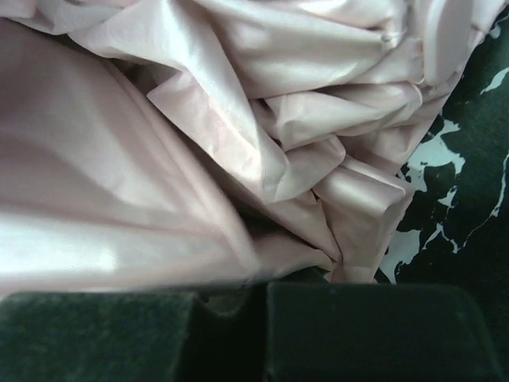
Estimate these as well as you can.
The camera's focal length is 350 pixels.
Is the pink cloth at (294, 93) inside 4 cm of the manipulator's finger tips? no
